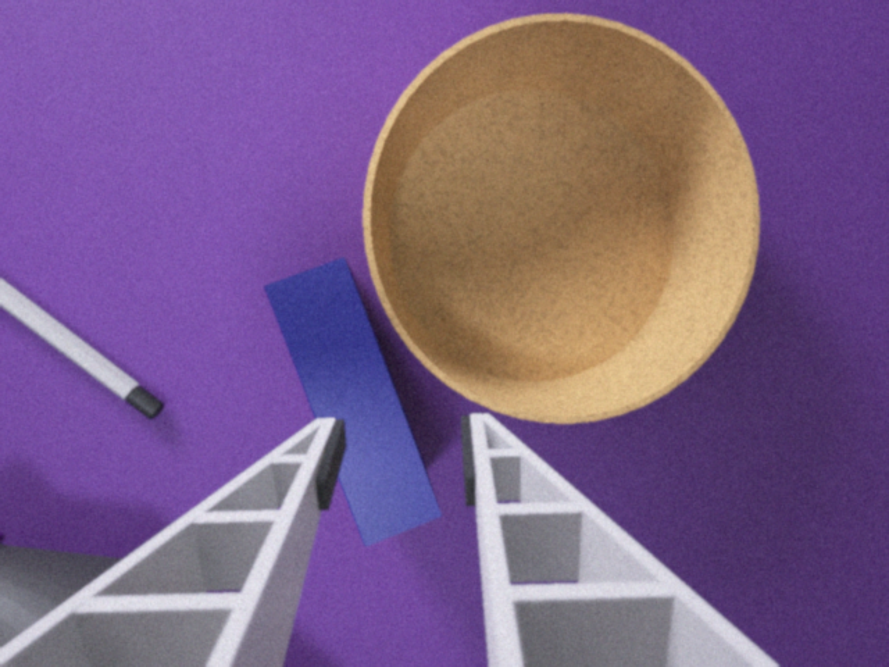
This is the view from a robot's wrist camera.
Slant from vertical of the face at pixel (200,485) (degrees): 90
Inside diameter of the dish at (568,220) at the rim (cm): 11.7
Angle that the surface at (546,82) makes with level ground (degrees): 76
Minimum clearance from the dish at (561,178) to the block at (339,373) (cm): 0.5
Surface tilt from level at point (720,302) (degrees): 85
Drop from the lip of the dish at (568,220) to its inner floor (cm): 3.9
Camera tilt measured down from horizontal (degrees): 84
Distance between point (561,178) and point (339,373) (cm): 11.1
